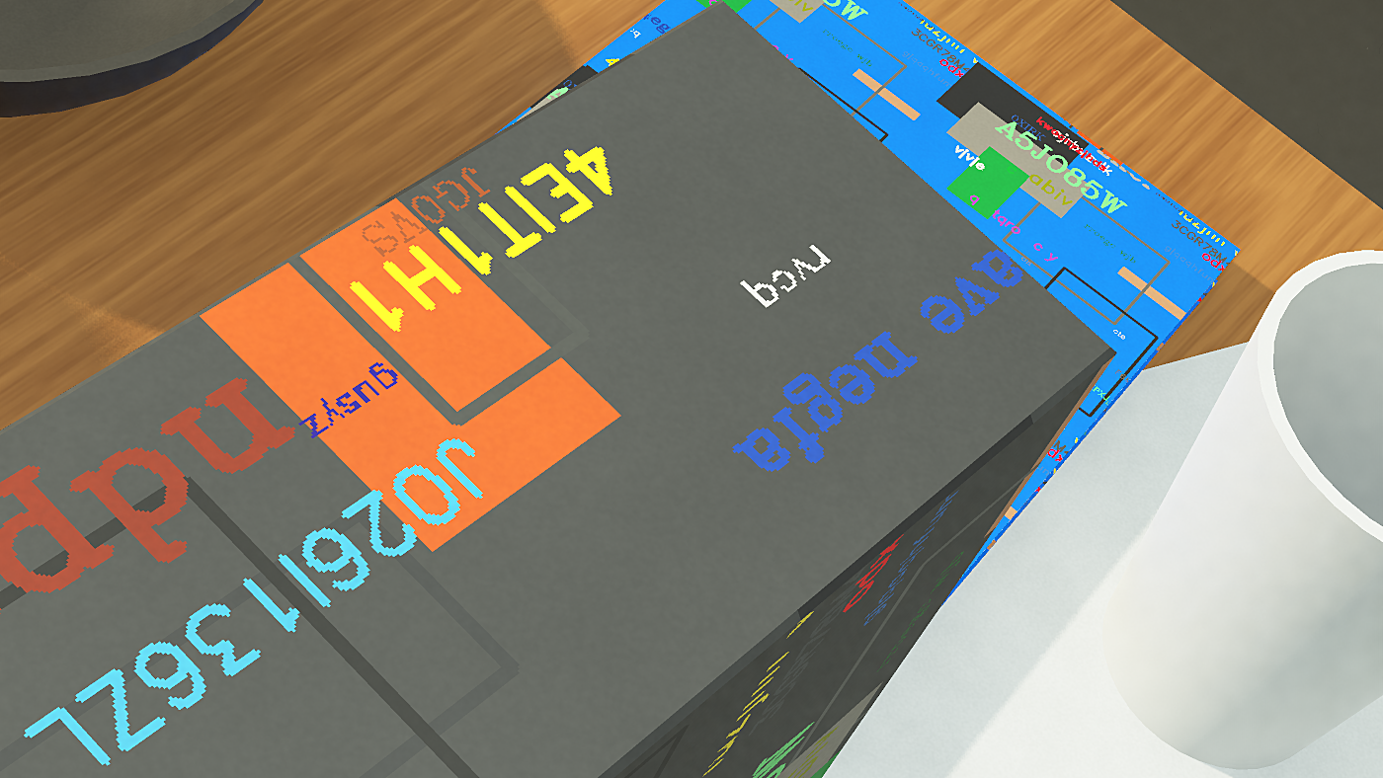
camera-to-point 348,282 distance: 24 cm
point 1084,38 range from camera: 60 cm
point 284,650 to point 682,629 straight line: 4 cm
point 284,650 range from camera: 21 cm
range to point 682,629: 22 cm
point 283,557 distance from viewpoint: 22 cm
